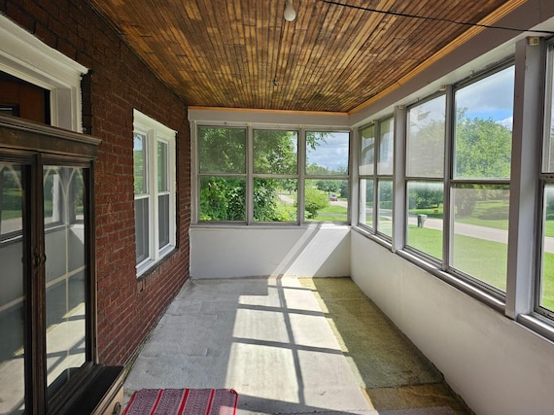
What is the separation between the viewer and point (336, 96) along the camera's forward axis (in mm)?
4809

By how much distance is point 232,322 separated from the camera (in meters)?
4.14

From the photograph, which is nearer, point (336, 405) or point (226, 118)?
point (336, 405)

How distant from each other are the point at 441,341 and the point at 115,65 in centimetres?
331

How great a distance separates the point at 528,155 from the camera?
2060mm

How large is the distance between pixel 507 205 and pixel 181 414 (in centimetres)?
252

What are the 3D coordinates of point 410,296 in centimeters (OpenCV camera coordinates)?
(130, 86, 362)

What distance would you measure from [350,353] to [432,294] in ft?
3.01

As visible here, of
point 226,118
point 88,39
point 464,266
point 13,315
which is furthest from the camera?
point 226,118

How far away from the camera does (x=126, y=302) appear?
315 centimetres

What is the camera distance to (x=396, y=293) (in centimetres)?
401

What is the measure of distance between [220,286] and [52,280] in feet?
14.2

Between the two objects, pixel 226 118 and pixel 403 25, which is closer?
pixel 403 25

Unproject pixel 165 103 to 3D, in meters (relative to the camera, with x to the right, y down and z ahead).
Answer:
(-1.28, -1.20, 4.40)

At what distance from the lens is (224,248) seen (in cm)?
587

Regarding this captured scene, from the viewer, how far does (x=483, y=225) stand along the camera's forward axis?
262cm

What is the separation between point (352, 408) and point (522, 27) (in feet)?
8.44

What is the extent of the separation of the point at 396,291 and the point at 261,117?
10.6 ft

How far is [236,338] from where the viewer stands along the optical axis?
371cm

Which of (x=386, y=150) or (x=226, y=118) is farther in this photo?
(x=226, y=118)

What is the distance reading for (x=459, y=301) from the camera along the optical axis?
8.90ft

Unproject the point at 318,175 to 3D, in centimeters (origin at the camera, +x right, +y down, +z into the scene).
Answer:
(67, -52, 601)

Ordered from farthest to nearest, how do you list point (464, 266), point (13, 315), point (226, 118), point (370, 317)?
point (226, 118), point (370, 317), point (464, 266), point (13, 315)
